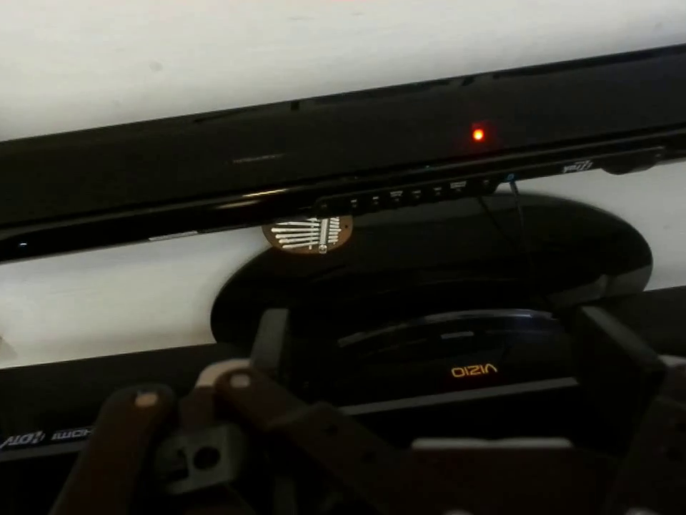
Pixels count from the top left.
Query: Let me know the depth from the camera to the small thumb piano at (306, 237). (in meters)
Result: Roughly 0.392 metres.
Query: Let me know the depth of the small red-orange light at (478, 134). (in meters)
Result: Roughly 0.317 metres.
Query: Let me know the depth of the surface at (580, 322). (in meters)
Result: Roughly 0.157 metres.
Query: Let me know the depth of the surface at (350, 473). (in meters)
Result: Roughly 0.080 metres.
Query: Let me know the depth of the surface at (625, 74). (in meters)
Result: Roughly 0.333 metres.
